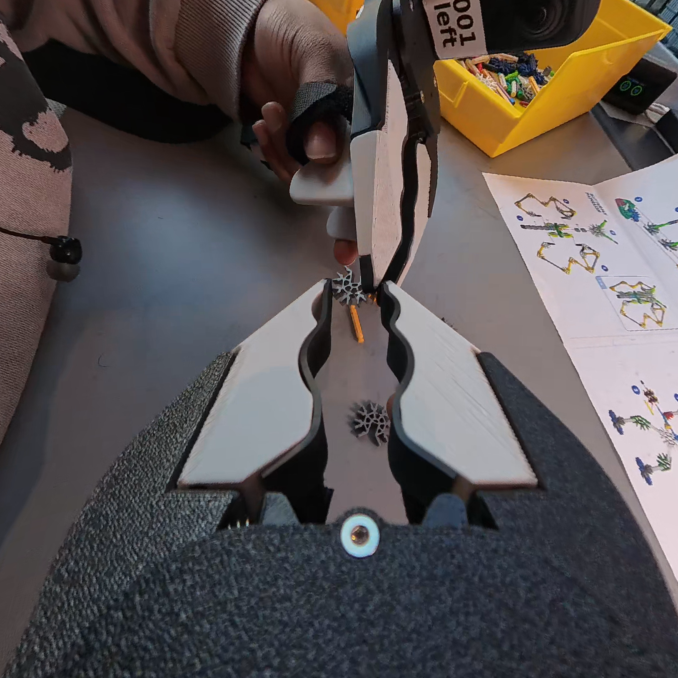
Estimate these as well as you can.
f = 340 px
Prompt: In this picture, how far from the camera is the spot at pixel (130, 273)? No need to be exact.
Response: 199 mm or so.

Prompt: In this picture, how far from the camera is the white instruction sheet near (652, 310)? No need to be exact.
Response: 273 mm or so.

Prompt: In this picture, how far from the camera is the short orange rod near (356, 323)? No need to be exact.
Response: 208 mm or so.

